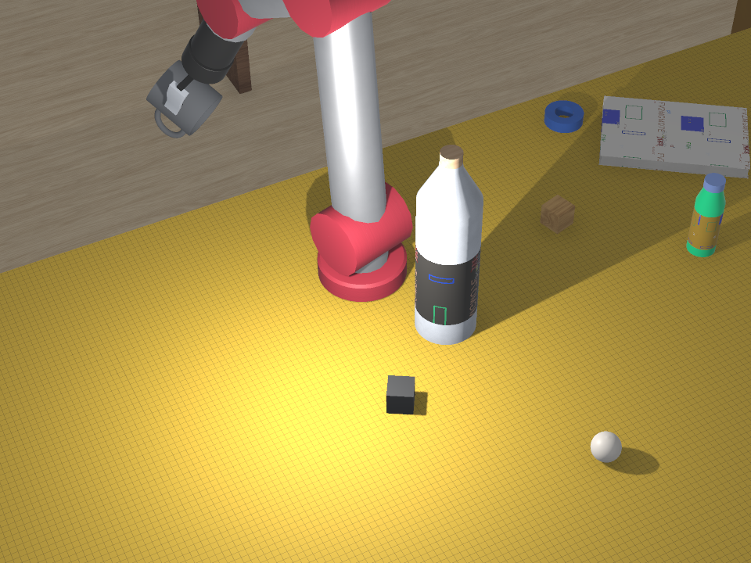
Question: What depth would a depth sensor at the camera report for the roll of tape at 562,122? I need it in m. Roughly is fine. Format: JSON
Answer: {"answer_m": 2.2}

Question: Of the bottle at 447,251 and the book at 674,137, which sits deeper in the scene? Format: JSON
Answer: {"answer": "book"}

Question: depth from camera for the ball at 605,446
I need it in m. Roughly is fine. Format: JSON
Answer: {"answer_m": 1.7}

